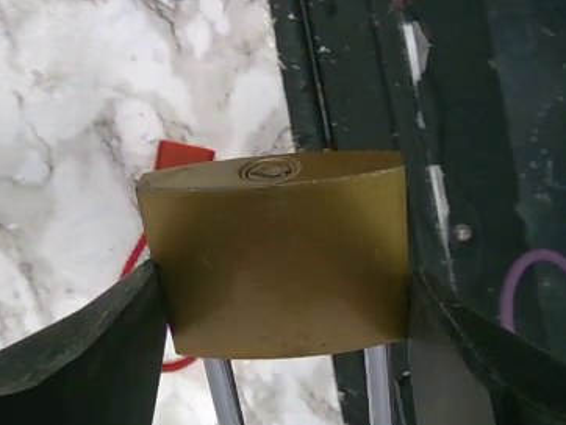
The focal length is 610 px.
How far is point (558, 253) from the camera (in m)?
0.433
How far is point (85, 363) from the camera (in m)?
0.089
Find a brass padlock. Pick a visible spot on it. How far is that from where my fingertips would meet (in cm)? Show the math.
Where the fingertips would meet: at (290, 283), depth ≈ 14.9 cm
Brass padlock: at (283, 257), depth ≈ 12.8 cm
Forward = object depth - fingertip depth = 12.8 - 14.9 = -2.1 cm
Right of the fingertips ≈ -0.1 cm
Down from the fingertips ≈ -0.8 cm
Total distance = √(forward² + right² + down²) = √((-2.1)² + (-0.1)² + (-0.8)²) = 2.2 cm
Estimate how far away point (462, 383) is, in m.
0.088
